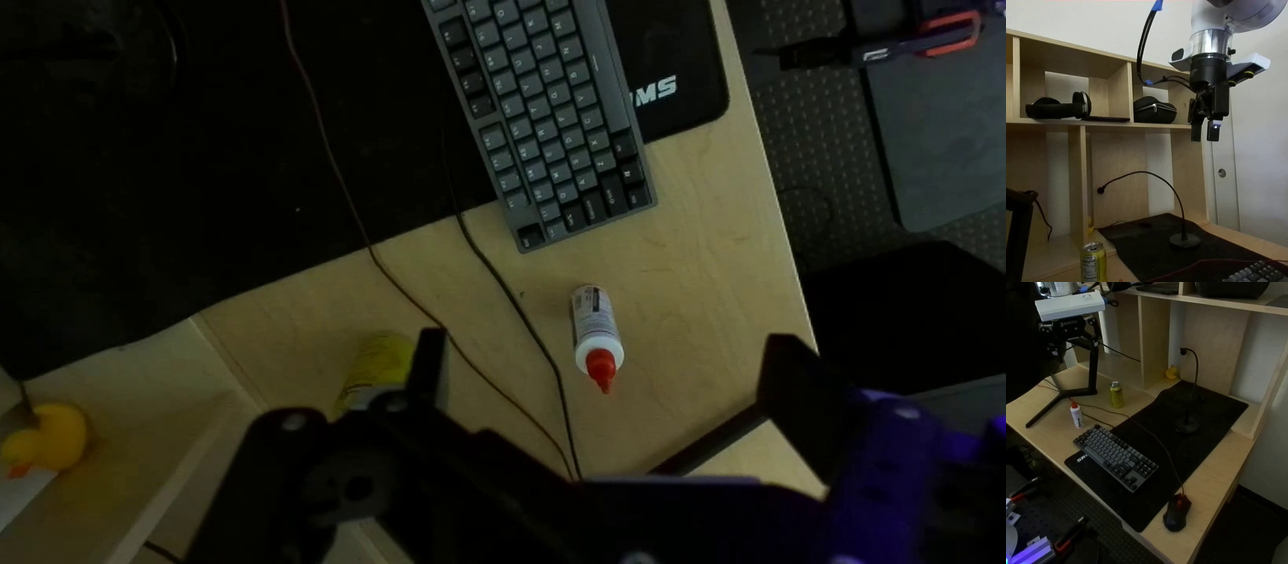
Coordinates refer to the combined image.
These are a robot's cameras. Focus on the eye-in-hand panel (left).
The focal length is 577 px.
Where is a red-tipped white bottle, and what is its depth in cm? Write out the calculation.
Pixel: (595, 317)
Edge pixels: (574, 340), (619, 338)
Apparent size = sqrt((619 - 574)^2 + (340 - 338)^2) = 45 px
Actual size: about 3.9 cm
Distance from the camera = focal length * actual size / apparent size = 577 * 3.9 / 45 = 50.0 cm
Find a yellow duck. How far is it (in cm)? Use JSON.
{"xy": [58, 434], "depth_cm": 63.1}
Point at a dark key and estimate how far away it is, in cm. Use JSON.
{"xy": [530, 235], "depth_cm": 50.7}
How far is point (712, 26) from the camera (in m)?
0.462
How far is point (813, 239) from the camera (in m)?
1.364
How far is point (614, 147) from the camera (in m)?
0.479
